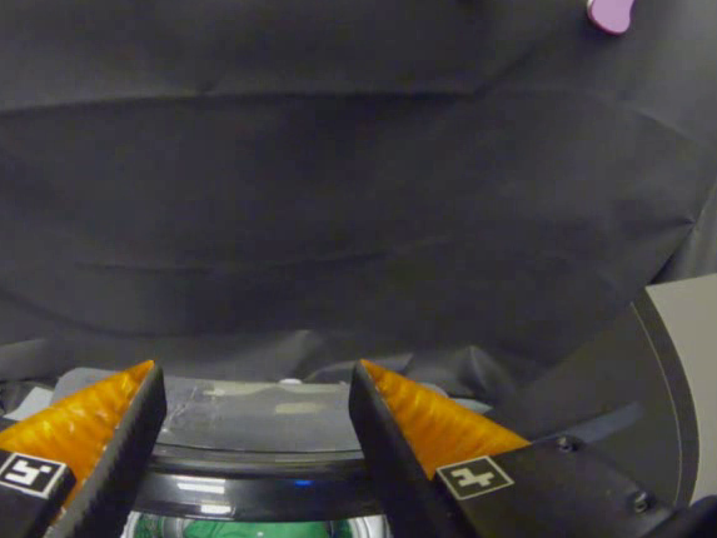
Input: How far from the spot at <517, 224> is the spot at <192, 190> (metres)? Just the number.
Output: 0.521
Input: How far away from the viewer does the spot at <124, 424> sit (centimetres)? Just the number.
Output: 9.9
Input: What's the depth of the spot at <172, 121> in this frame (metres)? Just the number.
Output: 0.348
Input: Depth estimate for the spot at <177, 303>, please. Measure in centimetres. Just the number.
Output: 62.3
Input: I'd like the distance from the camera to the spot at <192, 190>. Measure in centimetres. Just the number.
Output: 43.2
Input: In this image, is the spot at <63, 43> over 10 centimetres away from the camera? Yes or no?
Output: yes
